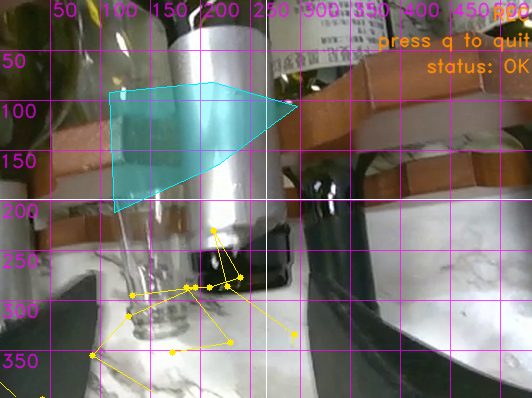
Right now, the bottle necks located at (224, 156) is 36 millimeters from the gripper tips.
